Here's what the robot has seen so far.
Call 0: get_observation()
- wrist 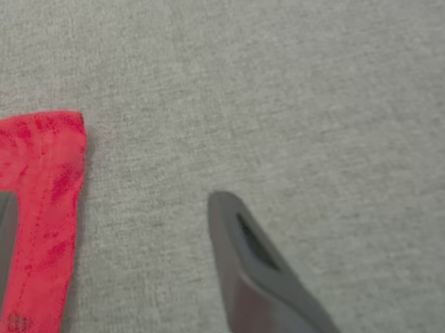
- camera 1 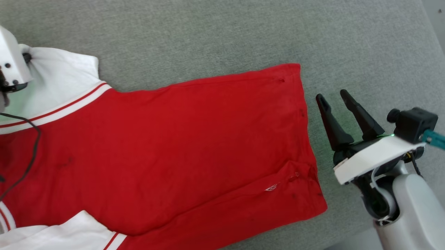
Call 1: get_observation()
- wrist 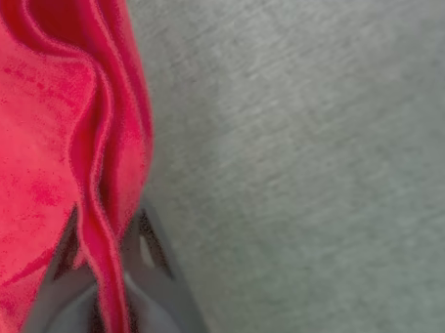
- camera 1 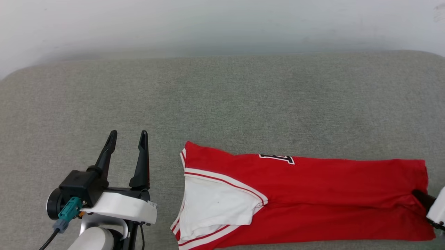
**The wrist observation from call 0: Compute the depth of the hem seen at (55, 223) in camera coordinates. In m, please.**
Approx. 0.144 m

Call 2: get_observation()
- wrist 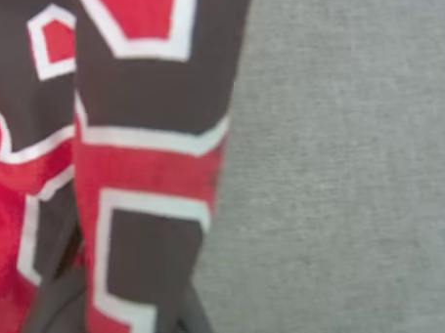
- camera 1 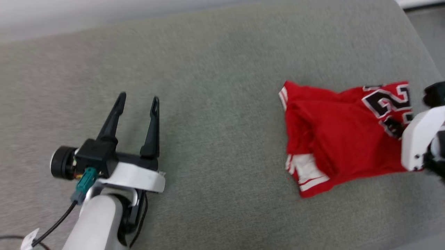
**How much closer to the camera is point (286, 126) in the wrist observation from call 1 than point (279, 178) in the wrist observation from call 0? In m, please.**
0.033 m

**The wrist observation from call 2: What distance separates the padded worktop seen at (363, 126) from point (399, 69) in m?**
Approx. 0.026 m

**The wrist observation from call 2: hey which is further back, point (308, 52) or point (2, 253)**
Point (308, 52)

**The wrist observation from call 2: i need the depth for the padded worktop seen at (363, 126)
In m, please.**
Approx. 0.183 m

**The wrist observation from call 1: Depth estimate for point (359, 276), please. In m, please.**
Approx. 0.122 m

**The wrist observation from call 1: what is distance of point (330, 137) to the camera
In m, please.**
Approx. 0.122 m

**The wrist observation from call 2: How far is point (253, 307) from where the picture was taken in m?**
Approx. 0.163 m

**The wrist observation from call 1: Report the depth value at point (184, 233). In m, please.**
Approx. 0.127 m

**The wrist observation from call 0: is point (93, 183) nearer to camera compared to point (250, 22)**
Yes

